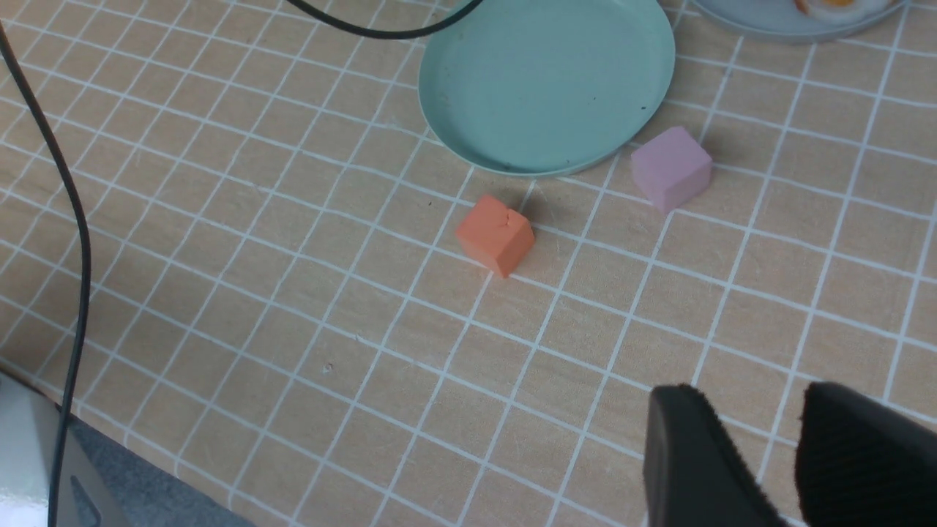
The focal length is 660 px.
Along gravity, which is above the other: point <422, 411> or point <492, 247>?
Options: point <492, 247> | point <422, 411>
point <492, 247>
